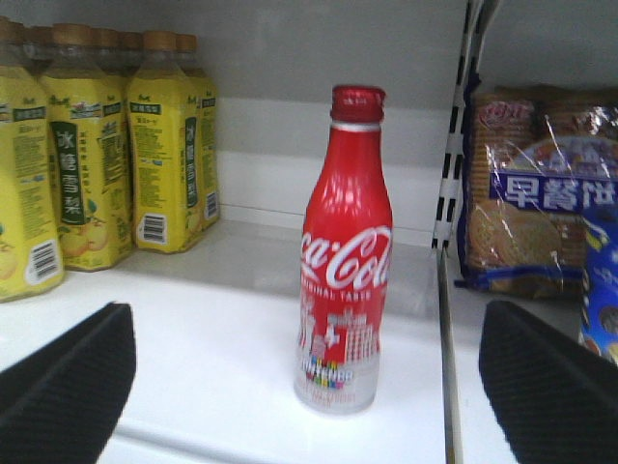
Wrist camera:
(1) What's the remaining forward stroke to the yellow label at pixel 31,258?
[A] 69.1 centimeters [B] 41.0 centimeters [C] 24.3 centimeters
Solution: [C] 24.3 centimeters
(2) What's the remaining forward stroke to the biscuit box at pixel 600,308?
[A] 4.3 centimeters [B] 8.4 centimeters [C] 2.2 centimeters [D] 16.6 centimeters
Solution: [D] 16.6 centimeters
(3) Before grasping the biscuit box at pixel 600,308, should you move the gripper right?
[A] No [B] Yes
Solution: [B] Yes
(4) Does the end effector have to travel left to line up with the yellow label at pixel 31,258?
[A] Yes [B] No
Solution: [A] Yes
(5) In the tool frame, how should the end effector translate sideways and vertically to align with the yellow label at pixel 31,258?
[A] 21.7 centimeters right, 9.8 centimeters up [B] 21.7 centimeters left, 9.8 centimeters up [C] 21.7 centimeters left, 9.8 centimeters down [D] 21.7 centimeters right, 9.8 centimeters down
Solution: [C] 21.7 centimeters left, 9.8 centimeters down
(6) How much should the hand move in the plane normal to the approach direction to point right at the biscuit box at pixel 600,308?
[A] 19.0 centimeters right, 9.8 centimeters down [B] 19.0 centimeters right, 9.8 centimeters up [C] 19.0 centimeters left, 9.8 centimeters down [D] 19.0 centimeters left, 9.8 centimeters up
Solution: [A] 19.0 centimeters right, 9.8 centimeters down
